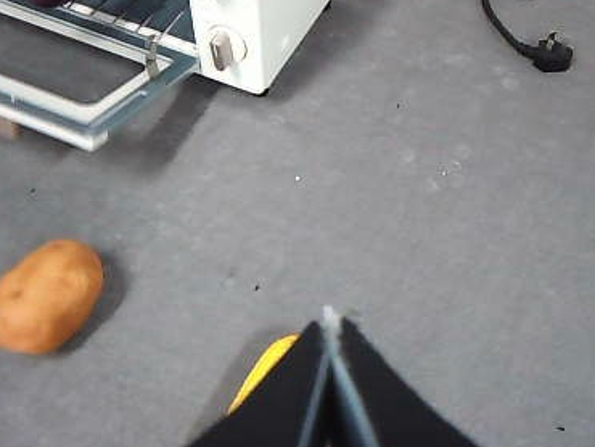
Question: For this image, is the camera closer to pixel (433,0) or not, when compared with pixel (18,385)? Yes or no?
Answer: No.

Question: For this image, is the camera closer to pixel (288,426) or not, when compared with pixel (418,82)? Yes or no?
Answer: Yes.

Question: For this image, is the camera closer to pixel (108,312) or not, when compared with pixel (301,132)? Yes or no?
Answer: Yes.

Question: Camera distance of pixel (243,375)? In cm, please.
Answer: 54.0 centimeters.

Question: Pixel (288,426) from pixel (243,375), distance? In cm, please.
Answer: 45.8 centimeters.

